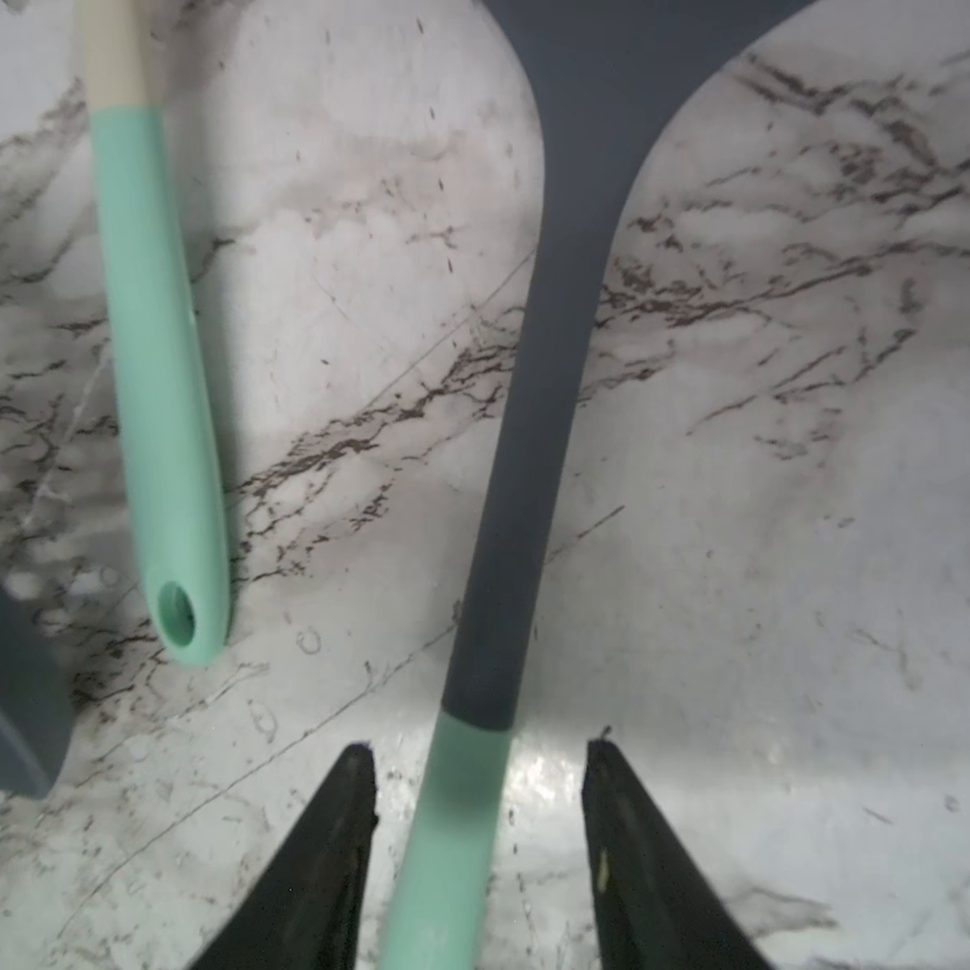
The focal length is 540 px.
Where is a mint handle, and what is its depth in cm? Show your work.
Pixel: (456, 824)
Opposite edges: (407, 839), (492, 853)
Size in the image = sqrt((492 - 407)^2 + (853 - 839)^2) = 86 px
Physical size ≈ 1.9 cm
Depth = focal length * physical size / size in the image = 540 * 1.9 / 86 = 11.9 cm
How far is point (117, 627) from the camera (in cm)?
13.5
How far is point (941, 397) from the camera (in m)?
0.101
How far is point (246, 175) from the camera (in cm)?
12.2
